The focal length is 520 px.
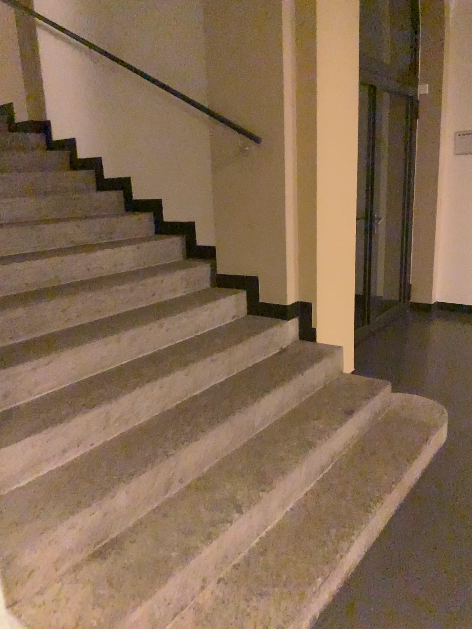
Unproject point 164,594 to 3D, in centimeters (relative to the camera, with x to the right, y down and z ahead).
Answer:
(-21, 85, 154)

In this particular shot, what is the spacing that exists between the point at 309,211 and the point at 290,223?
0.47 feet

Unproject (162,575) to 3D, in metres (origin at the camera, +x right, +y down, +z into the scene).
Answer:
(-0.22, 0.81, 1.59)

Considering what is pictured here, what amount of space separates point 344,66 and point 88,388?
2.23 meters

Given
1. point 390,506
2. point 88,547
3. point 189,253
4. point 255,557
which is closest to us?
point 88,547

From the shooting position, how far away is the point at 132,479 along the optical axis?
1843 mm

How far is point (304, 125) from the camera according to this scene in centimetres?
298

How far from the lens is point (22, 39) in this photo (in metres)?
4.22

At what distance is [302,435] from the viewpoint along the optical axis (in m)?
2.41

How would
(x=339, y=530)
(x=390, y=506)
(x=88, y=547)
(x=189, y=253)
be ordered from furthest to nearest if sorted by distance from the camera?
(x=189, y=253) → (x=390, y=506) → (x=339, y=530) → (x=88, y=547)

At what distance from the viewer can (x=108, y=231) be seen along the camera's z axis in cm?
343

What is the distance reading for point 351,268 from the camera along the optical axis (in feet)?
11.8

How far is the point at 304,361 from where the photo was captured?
293 centimetres

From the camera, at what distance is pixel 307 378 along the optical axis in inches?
110

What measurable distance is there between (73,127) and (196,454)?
10.1 ft

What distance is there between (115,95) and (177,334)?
2.00 metres

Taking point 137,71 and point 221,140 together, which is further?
point 137,71

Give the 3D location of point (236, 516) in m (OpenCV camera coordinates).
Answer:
(0.00, 0.74, 1.86)

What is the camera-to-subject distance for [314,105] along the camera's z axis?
2.92m

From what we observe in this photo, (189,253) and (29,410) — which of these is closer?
(29,410)

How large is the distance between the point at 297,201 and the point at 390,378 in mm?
1490

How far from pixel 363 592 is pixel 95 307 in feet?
5.86

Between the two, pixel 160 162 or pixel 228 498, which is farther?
pixel 160 162
